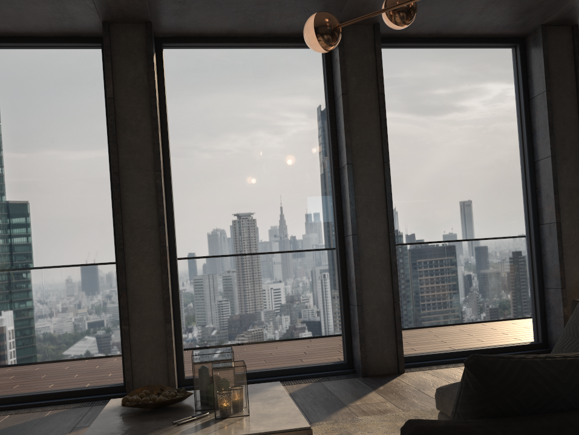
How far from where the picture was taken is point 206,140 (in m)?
4.71

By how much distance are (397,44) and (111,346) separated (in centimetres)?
369

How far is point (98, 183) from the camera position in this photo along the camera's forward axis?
453cm

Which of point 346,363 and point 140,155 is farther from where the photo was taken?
point 346,363

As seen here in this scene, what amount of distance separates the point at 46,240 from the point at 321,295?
2363mm

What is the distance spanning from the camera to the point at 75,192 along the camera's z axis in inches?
177

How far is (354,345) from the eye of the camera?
15.0 ft

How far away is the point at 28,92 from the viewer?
14.9 ft

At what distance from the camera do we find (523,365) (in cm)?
87

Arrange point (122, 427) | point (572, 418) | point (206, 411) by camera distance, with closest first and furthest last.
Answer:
point (572, 418)
point (122, 427)
point (206, 411)

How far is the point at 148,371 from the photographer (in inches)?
164

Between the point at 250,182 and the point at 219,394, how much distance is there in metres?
2.68

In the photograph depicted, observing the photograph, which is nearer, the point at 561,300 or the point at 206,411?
the point at 206,411

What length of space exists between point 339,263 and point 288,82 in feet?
5.48

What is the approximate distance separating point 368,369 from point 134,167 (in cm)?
255

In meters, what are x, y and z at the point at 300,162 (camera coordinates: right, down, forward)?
(0.10, -0.48, 4.82)

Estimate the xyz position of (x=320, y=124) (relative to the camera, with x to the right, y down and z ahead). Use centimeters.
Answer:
(28, -83, 489)

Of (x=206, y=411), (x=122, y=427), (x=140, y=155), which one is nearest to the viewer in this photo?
(x=122, y=427)

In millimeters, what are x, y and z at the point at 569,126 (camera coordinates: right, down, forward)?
(2575, -833, 4971)

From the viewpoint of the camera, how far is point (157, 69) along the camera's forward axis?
4672 millimetres

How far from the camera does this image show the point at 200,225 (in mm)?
4624

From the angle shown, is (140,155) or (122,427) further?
(140,155)

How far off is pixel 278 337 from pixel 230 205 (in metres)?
1.23
